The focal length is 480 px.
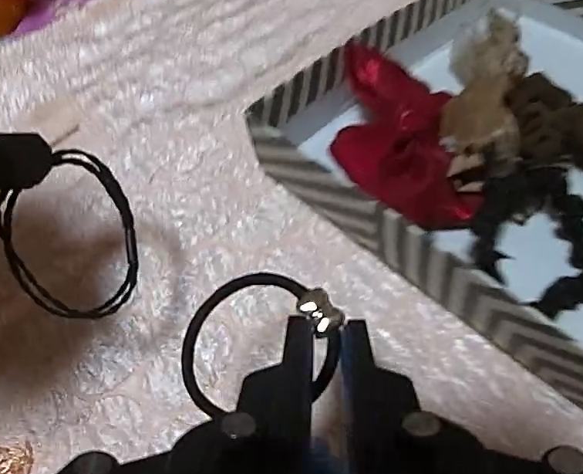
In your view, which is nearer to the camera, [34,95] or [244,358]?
[244,358]

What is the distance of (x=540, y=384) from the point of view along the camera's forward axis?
0.145 meters

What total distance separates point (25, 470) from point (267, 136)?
0.569 ft

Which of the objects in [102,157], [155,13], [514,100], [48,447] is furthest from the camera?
[155,13]

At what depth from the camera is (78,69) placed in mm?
328

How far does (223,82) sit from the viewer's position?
0.282 metres

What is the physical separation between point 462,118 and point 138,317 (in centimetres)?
15.7

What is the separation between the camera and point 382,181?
170 millimetres

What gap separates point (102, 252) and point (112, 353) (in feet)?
0.181

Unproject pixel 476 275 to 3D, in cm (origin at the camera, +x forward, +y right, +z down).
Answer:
(13.4, 5.5, 1.2)

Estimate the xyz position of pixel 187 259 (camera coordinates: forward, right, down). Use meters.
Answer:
(0.203, -0.046, 0.010)

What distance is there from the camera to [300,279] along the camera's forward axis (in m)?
0.189

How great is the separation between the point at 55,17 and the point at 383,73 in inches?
16.05

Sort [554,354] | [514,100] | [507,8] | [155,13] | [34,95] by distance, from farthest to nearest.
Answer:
[155,13] > [34,95] > [507,8] > [514,100] > [554,354]

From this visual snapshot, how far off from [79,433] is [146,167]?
141 mm

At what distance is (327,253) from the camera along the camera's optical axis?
0.638ft

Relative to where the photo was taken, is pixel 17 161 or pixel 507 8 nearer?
pixel 17 161

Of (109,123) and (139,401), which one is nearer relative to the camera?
(139,401)

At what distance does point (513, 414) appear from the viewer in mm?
142

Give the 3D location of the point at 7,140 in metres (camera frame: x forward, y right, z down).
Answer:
(0.132, -0.094, -0.030)

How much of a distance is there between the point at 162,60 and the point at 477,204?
24.4 centimetres

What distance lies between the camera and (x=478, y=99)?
0.596ft

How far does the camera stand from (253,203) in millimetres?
217
